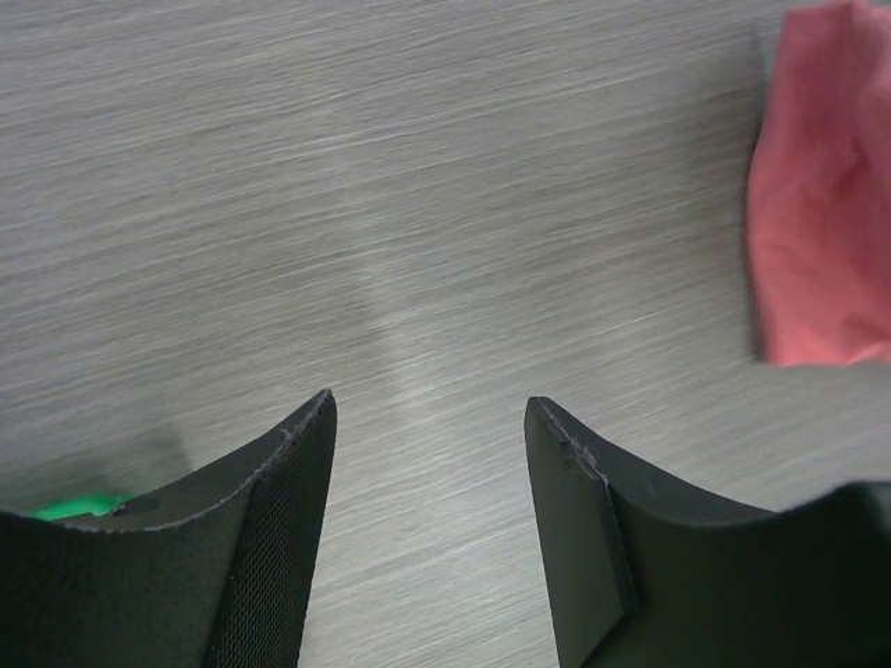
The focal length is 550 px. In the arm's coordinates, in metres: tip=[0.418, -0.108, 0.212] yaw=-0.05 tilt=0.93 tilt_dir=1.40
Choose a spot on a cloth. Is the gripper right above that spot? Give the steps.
Cloth: pixel (817, 235)
Going straight down, the gripper lands at: (387, 380)
Offset right in the picture ~ 0.302 m
Offset up in the picture ~ 0.100 m
Picture right, in the arm's axes = (cos(yaw), sin(yaw)) = (cos(-0.05), sin(-0.05)) = (0.999, -0.050)
Picture up, in the arm's axes = (-sin(yaw), cos(yaw)) = (0.050, 0.999)
Move = offset right * picture right + offset up * picture up = 0.302 * (0.999, -0.050) + 0.100 * (0.050, 0.999) = (0.307, 0.085) m
New position = tip + move = (0.418, -0.108) + (0.307, 0.085) = (0.725, -0.023) m
Length of the move = sqrt(0.307**2 + 0.085**2) = 0.319 m
Lined up (within 0.02 m)? 0.319 >= 0.02, so no
